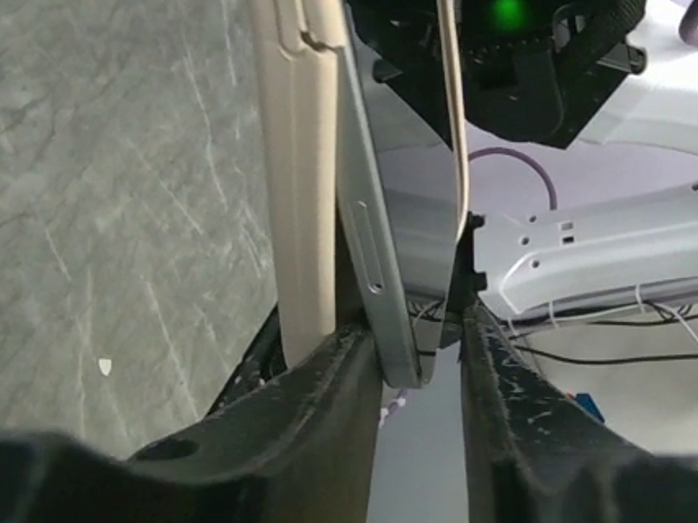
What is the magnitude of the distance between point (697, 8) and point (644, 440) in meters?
1.040

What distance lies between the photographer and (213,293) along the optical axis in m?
0.486

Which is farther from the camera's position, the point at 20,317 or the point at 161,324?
the point at 161,324

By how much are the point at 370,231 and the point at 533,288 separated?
0.366 m

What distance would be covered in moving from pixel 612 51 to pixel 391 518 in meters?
0.451

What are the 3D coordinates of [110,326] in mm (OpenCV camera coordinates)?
(-130, 35, 414)

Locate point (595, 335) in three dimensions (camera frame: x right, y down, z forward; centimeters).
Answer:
(30.3, 9.2, 83.9)

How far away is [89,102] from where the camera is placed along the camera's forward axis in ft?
1.426

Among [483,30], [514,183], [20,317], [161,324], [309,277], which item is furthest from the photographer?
[514,183]

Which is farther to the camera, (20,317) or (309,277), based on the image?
(20,317)

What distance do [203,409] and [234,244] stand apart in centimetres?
11.8

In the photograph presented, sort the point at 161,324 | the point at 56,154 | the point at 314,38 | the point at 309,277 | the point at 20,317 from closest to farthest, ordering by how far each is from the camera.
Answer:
the point at 314,38 < the point at 309,277 < the point at 20,317 < the point at 56,154 < the point at 161,324

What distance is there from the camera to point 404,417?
0.650 metres

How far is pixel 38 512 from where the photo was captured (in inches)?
1.39

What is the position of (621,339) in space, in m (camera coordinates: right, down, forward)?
(0.334, 0.096, 0.830)

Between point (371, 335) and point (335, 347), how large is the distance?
0.50 inches

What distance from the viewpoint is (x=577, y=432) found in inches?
3.10

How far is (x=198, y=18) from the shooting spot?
532 mm

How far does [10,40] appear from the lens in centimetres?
40.0

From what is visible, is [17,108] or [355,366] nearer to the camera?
[355,366]

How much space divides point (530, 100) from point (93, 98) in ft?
0.918

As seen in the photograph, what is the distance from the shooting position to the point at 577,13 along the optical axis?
249 millimetres

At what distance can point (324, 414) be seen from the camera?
0.088m
